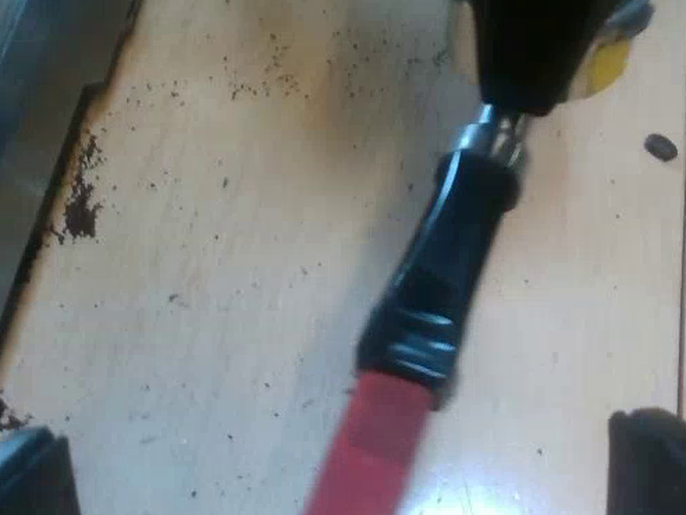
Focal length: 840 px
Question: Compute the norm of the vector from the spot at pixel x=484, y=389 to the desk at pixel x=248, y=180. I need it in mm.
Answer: 125

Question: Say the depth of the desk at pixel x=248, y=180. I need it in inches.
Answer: 13.4

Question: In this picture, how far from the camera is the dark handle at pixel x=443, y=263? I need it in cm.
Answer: 22.1

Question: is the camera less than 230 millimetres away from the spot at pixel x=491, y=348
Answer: No.

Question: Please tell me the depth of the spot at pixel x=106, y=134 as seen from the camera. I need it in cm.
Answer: 35.3

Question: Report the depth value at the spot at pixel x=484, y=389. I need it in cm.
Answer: 29.7

